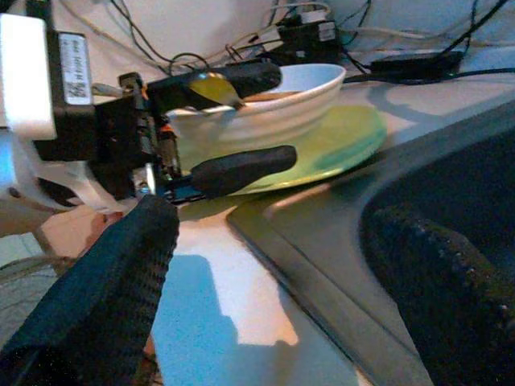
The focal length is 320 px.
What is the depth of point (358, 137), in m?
0.296
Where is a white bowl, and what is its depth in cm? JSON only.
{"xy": [263, 124], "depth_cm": 21.3}
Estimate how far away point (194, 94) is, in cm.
19.2
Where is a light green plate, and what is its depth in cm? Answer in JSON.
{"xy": [351, 132], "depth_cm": 31.1}
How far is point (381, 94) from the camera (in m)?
0.471
